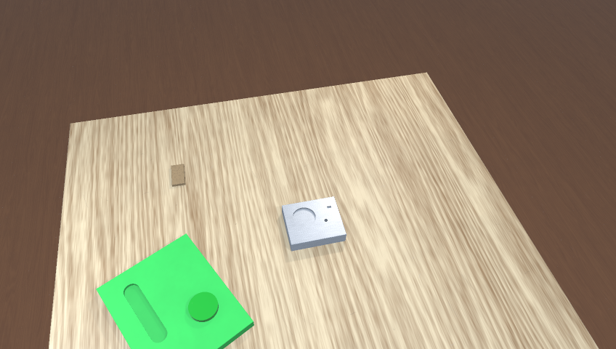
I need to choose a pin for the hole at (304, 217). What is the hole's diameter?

4.5 cm

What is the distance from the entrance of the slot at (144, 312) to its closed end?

0.6 cm

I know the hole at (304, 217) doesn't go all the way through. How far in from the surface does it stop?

0.4 cm

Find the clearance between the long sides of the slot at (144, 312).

2.7 cm

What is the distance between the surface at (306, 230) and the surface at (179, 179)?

29.5 cm

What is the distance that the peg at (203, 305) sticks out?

0.9 cm

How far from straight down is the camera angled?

38°

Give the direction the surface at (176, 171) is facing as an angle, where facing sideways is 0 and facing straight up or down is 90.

90°

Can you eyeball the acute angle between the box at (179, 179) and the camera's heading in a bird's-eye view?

14°

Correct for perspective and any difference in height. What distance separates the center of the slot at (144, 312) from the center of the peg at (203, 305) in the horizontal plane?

9.8 cm

